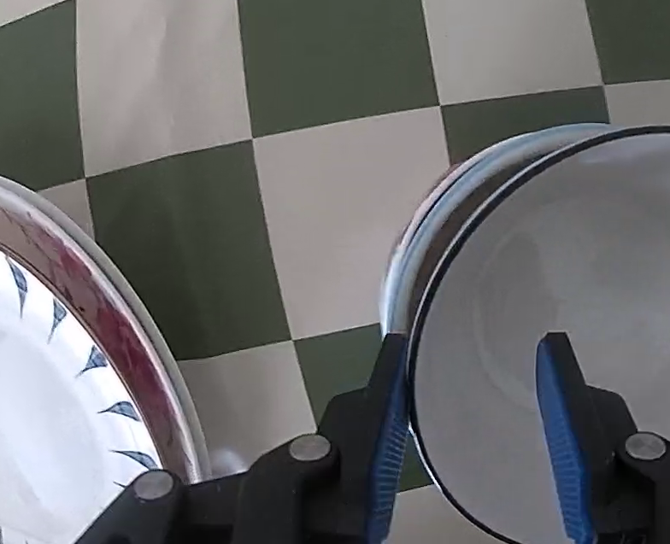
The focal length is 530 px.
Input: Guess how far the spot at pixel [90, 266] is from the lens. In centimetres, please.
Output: 16.0 cm
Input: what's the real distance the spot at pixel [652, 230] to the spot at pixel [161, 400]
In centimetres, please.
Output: 16.3 cm
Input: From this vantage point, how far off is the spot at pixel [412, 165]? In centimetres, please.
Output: 19.6 cm
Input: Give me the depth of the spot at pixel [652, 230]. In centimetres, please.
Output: 12.6 cm
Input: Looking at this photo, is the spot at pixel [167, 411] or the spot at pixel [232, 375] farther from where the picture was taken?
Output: The spot at pixel [232, 375]
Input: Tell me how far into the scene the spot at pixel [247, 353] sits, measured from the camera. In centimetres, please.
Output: 20.5 cm
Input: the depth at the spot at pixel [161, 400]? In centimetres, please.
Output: 16.8 cm
